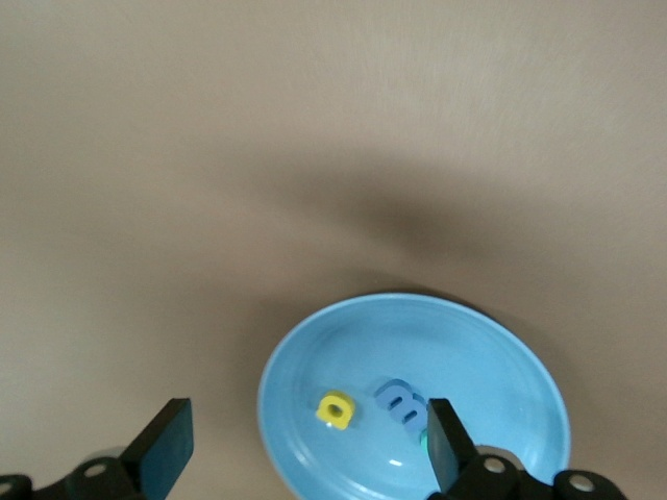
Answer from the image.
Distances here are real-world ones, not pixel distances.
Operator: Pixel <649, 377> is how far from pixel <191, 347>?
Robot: 30.7 centimeters.
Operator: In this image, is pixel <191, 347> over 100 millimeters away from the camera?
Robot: Yep.
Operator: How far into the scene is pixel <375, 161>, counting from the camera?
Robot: 24.0 centimeters.
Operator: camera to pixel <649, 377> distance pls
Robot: 24.0 centimeters.
